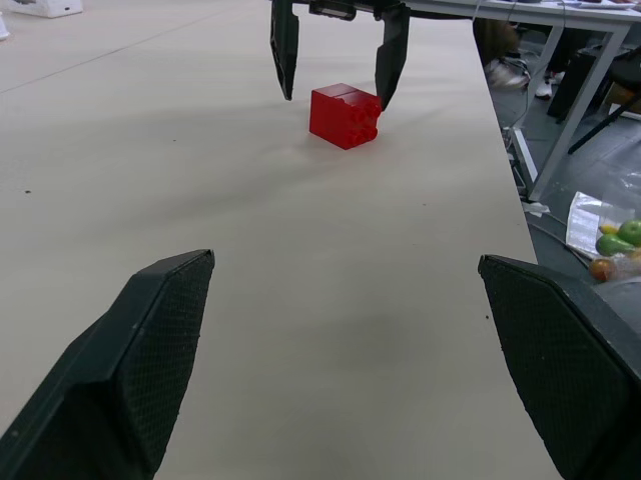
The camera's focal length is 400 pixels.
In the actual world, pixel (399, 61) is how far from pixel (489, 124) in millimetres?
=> Approximately 108 millimetres.
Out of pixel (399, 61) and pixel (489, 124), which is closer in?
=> Pixel (399, 61) is the nearer one.
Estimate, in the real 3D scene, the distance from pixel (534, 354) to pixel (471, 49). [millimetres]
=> About 554 millimetres apart.
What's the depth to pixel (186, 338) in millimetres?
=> Around 80 millimetres.
